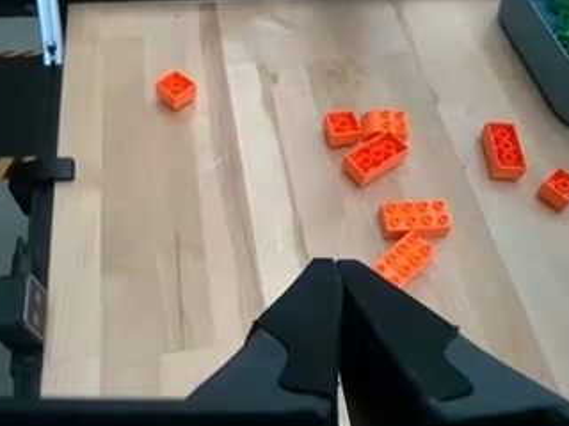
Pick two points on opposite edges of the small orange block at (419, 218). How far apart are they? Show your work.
True size ≈ 6.9 cm
Edges: (381, 220), (450, 217)
Apparent size = √((450 - 381)² + (220 - 217)²) = 69 px
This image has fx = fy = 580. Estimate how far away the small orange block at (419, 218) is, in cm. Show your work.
Depth = focal length × true size / apparent size = 580 × 6.9 / 69 = 58.0 cm
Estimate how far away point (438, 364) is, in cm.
6.6
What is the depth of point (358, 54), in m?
0.705
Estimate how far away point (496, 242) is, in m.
0.564
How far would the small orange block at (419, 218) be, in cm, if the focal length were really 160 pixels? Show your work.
Depth = focal length × true size / apparent size = 160 × 6.9 / 69 = 16.0 cm
